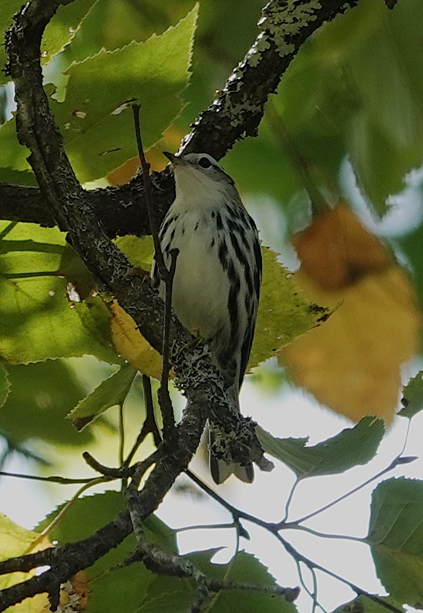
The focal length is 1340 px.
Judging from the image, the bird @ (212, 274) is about 5 inches long.
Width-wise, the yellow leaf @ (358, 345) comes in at 2 inches.
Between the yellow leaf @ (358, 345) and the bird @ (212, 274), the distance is 3 inches.
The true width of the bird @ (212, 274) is 2 inches.
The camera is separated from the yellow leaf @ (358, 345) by 19 inches.
